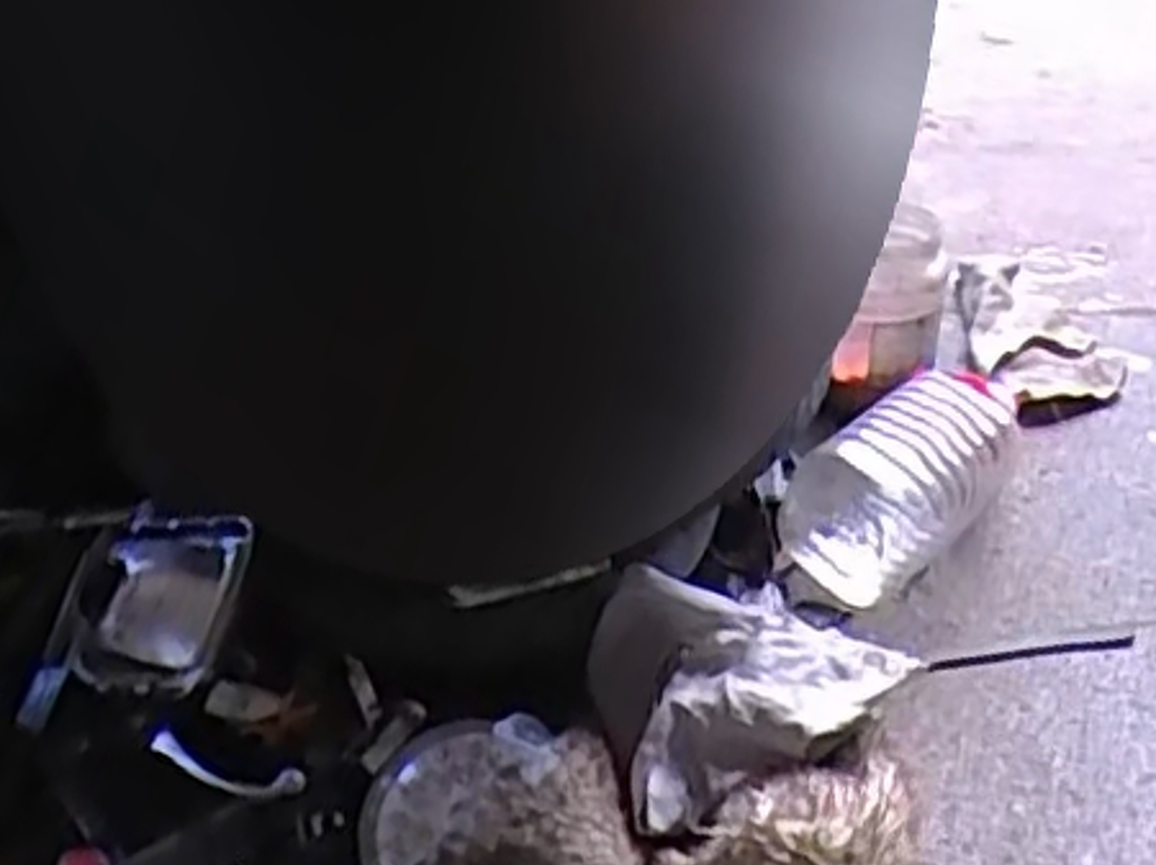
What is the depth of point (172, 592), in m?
0.952
